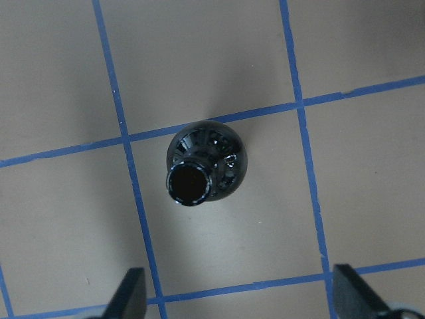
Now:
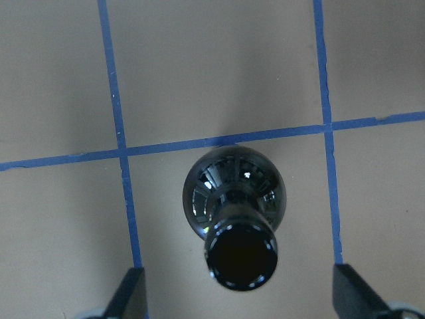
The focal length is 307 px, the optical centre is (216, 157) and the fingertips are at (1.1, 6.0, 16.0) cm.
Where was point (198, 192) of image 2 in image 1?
[177, 157]
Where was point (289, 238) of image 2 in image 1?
[273, 203]
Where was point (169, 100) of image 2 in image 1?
[160, 91]
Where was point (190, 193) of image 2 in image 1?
[171, 159]
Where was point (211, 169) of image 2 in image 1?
[186, 138]
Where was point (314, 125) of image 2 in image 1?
[287, 103]
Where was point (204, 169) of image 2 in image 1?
[181, 139]
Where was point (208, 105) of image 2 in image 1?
[194, 93]
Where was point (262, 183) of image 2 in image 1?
[226, 148]
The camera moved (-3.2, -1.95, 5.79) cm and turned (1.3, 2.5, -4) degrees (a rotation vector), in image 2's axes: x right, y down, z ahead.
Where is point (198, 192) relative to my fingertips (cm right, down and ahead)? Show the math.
In image 1: (177, 157)
Lens distortion: small
Corrected for the turn = (177, 157) rotated by (-1.3, -2.5, 4) degrees = (163, 161)
Parallax in x = 163 - 198 = -35 px
Pixels from centre = 163 - 216 = -53 px
Depth = (focal length × move right - pixels from centre × move ahead) / parallax = (307 × (-3.2) - (-53) × 5.79) / (-35) = (-982.4 - (-306.87)) / (-35) = -675.53 / (-35) = 19.3 cm
Right of the camera = (x - centre x) × depth / focal length = (198 - 216) × 19.3 / 307 = -1.1 cm
Down from the camera = (y - centre y) × depth / focal length = (192 - 157) × 19.3 / 307 = 2.2 cm
Offset = (right, down, depth) - fingertips = (-1.1, 2.2, 19.3) - (1.1, 6.0, 16.0) = (-2.2, -3.8, 3.3) cm
Between the fingers? no
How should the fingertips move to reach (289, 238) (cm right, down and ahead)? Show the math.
In image 1: (273, 203)
Lens distortion: small
Corrected for the turn = (273, 203) rotated by (-1.3, -2.5, 4) degrees = (256, 213)
Parallax in x = 256 - 289 = -33 px
Pixels from centre = 256 - 216 = 40 px
Depth = (focal length × move right - pixels from centre × move ahead) / parallax = (307 × (-3.2) - 40 × 5.79) / (-33) = (-982.4 - 231.6) / (-33) = -1214 / (-33) = 36.8 cm
Right of the camera = (x - centre x) × depth / focal length = (289 - 216) × 36.8 / 307 = 8.8 cm
Down from the camera = (y - centre y) × depth / focal length = (238 - 157) × 36.8 / 307 = 9.7 cm
Offset = (right, down, depth) - fingertips = (8.8, 9.7, 36.8) - (1.1, 6.0, 16.0) = (7.7, 3.7, 20.8) cm
Between the fingers? no
